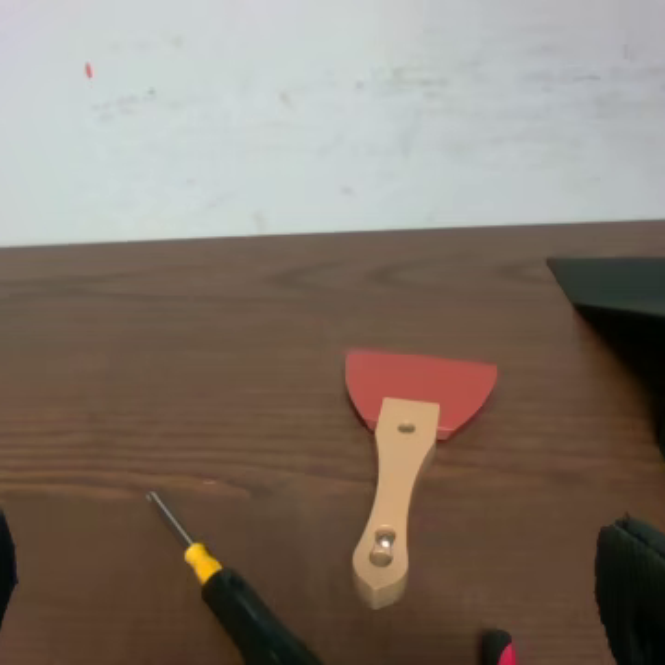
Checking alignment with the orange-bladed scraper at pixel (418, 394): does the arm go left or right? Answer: right
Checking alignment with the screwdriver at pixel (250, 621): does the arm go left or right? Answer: left
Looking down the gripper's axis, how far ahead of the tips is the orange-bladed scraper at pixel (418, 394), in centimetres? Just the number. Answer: 24.0
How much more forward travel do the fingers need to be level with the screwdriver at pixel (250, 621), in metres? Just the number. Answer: 0.096
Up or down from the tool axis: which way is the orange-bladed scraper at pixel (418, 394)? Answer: down
